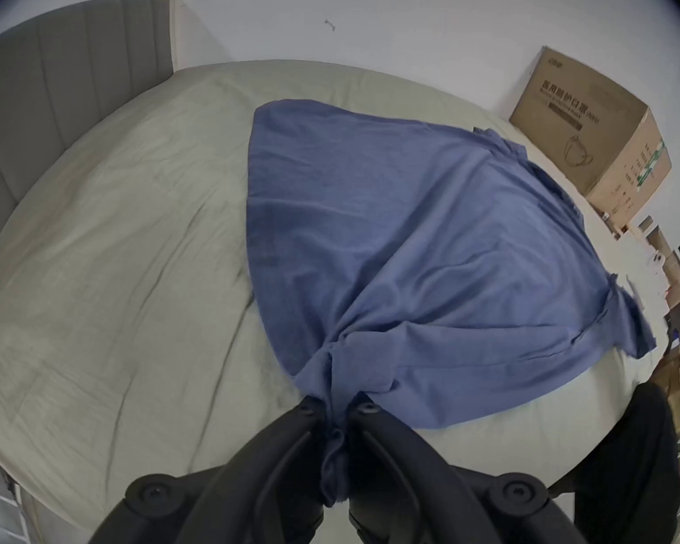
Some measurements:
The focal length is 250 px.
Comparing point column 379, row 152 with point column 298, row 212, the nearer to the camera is point column 298, row 212.
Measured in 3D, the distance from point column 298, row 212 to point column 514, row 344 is 8.2in.
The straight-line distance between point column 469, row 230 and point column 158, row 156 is 14.7in.
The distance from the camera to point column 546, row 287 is 8.5in.
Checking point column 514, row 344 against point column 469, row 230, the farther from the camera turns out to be point column 469, row 230.
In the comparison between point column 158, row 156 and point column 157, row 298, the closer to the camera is point column 157, row 298.
